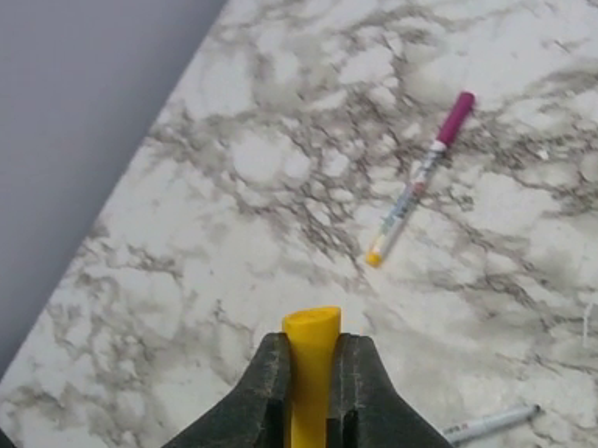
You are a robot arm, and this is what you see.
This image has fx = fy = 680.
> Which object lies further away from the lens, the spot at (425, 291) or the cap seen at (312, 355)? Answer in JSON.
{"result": "spot at (425, 291)"}
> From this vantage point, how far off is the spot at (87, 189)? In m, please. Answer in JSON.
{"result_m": 0.764}
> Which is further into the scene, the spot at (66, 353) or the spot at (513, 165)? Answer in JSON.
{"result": "spot at (66, 353)"}
